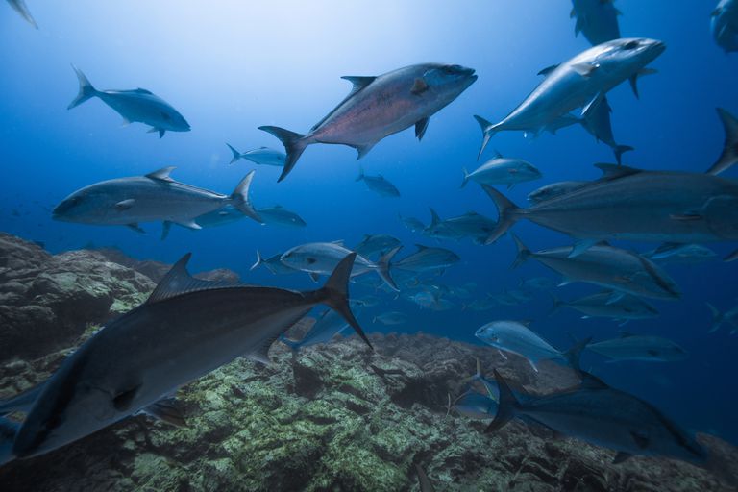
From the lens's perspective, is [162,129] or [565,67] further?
[162,129]

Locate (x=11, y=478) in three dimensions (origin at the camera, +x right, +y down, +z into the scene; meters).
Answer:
(-2.65, 1.72, 2.15)

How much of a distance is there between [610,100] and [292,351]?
150ft

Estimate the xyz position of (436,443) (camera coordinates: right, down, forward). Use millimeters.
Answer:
(865, 2522, 3703)

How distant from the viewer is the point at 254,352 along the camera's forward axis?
1728 millimetres

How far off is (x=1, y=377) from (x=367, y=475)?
153 inches

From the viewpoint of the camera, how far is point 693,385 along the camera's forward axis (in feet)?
110

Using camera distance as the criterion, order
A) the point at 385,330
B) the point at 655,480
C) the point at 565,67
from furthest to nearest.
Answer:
1. the point at 385,330
2. the point at 655,480
3. the point at 565,67

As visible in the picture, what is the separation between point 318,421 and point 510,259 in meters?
57.3

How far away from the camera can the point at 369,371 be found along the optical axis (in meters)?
5.02

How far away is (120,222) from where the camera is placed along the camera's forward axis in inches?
134

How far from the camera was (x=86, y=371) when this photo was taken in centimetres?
122

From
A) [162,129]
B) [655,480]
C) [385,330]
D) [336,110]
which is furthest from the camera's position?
[385,330]

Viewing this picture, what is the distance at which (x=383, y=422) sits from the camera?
12.3 ft

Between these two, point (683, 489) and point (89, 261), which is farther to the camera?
point (89, 261)

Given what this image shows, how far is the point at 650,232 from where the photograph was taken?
8.80ft

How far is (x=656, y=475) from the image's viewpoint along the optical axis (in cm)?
412

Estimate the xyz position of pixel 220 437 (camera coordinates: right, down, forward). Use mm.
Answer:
(-1449, 1871, 2830)

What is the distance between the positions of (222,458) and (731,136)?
5412 mm

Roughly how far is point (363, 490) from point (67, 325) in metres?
4.23

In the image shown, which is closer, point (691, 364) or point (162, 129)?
point (162, 129)

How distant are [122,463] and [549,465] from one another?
4204 mm

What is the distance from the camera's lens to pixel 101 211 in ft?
10.6
